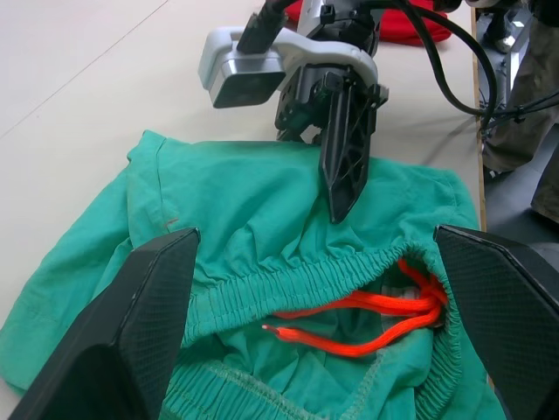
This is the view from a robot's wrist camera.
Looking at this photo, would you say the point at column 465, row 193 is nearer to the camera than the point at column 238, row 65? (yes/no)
no

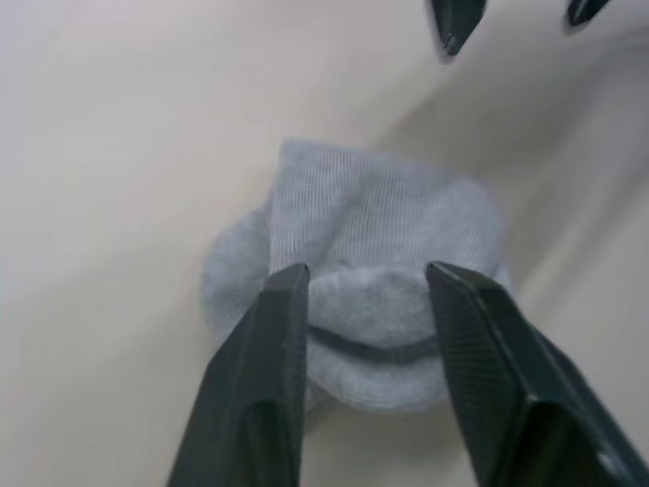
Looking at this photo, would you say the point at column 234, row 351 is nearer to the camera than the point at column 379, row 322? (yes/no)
yes

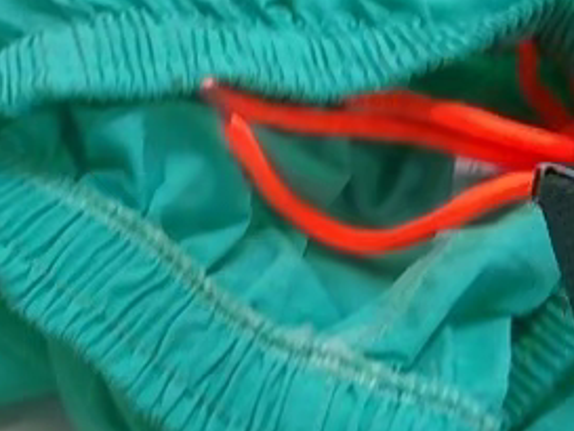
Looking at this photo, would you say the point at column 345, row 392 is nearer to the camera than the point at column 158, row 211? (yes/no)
yes

